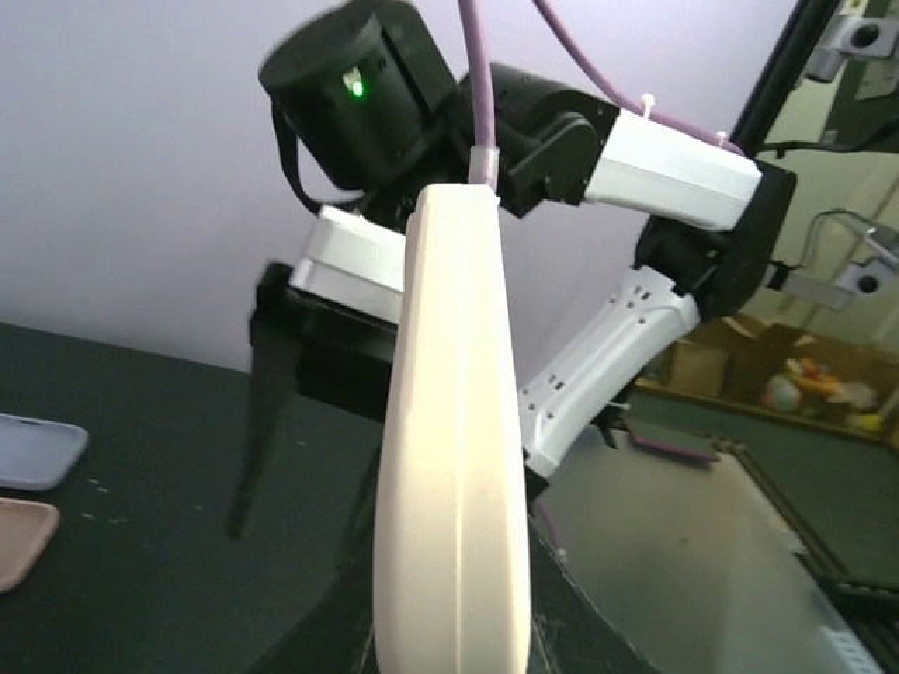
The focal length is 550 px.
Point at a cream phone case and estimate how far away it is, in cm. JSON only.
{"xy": [451, 518], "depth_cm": 5.9}
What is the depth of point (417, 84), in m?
0.24
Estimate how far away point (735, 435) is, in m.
2.70
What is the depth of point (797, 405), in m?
3.12
